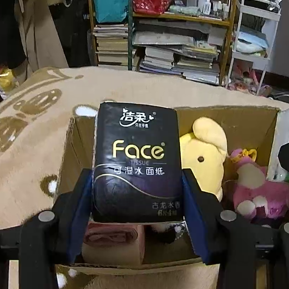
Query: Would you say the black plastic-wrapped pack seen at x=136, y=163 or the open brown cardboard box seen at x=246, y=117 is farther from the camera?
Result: open brown cardboard box
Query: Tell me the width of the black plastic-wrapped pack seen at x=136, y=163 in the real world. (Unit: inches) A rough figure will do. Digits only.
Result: 2
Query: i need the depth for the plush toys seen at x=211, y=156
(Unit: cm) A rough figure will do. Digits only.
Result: 22
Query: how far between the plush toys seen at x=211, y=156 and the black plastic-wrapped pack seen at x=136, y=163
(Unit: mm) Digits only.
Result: 137
